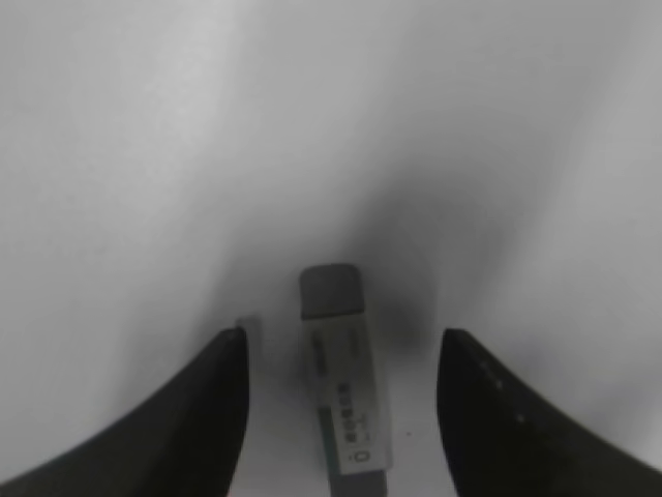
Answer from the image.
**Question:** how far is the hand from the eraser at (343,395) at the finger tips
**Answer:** Distance is 1.0 centimeters.

